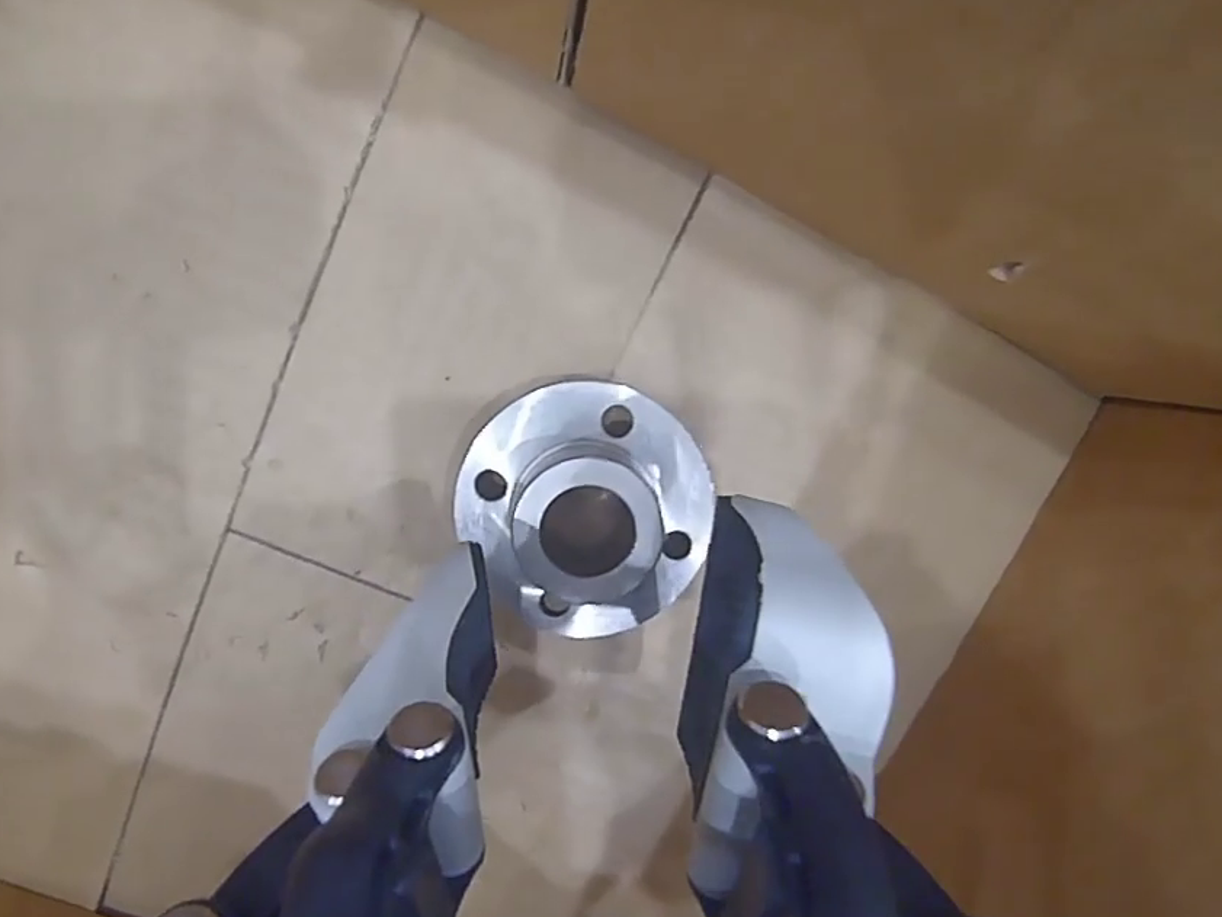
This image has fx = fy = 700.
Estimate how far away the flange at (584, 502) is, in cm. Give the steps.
True size ≈ 5.1 cm
Edge pixels: (523, 396), (650, 617)
Size in the image = √((650 − 523)² + (617 − 396)²) = 255 px
Distance = focal length × true size / size in the image = 700 × 5.1 / 255 = 14.0 cm
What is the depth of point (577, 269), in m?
0.137
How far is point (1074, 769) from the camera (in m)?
0.134
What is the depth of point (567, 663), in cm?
15.8
